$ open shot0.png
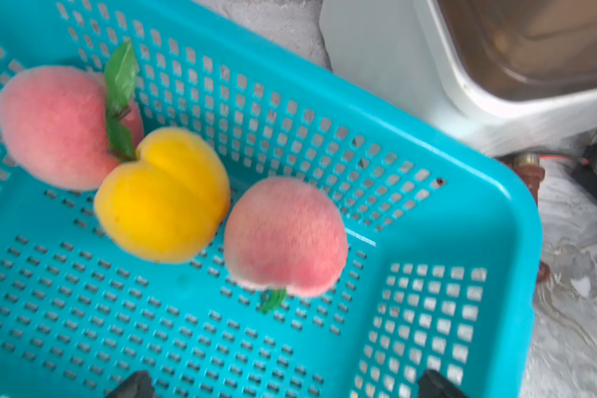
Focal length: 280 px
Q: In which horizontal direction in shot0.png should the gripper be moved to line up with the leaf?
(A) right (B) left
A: B
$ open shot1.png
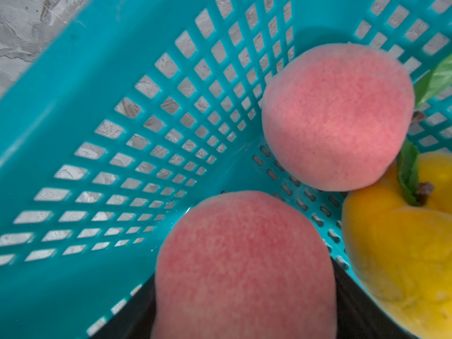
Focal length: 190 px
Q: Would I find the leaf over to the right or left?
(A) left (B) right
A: B
